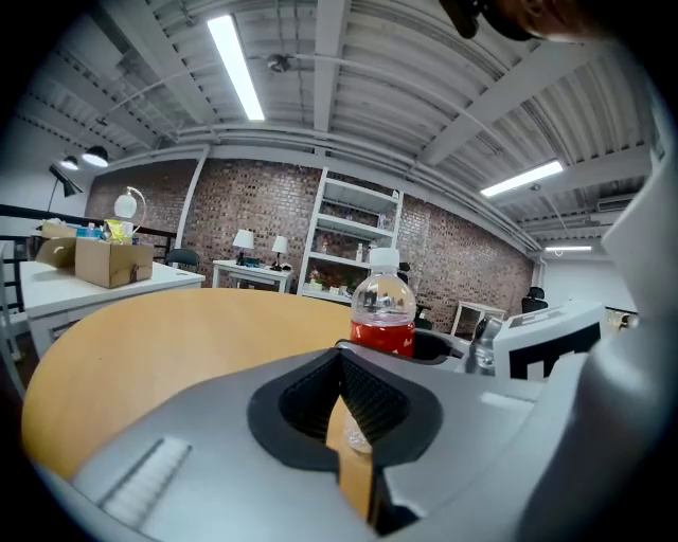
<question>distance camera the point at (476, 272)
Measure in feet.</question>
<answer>9.0</answer>
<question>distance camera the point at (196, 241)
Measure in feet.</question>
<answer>6.8</answer>
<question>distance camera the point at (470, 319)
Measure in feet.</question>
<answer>9.2</answer>
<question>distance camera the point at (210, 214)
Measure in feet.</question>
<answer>6.8</answer>
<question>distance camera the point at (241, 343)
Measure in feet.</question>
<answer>1.0</answer>
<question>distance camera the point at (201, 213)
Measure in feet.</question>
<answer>6.8</answer>
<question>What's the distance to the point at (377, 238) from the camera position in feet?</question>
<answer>7.4</answer>
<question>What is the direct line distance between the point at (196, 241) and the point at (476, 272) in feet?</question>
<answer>17.2</answer>
